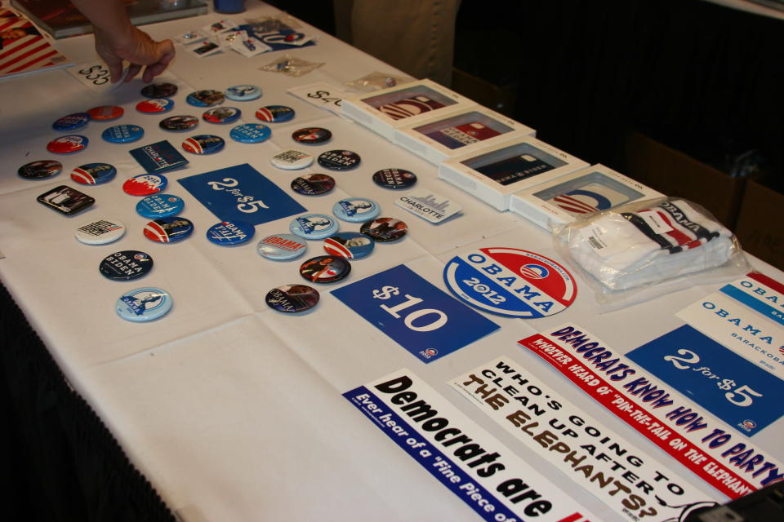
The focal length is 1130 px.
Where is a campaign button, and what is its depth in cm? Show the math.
Location: (144, 304)
Edges: (114, 308), (172, 301)
Apparent size = √((172 − 114)² + (308 − 301)²) = 58 px
Real size ≈ 5.7 cm
Depth = focal length × real size ÷ apparent size = 1130 × 5.7 ÷ 58 = 111.1 cm
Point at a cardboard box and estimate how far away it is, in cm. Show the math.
Location: (507, 169)
Edges: (438, 177), (585, 162)
Apparent size = √((585 − 438)² + (177 − 162)²) = 148 px
Real size ≈ 17.5 cm
Depth = focal length × real size ÷ apparent size = 1130 × 17.5 ÷ 148 = 133.6 cm
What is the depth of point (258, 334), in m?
1.082
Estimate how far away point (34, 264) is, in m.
1.164
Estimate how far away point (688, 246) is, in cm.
116.0
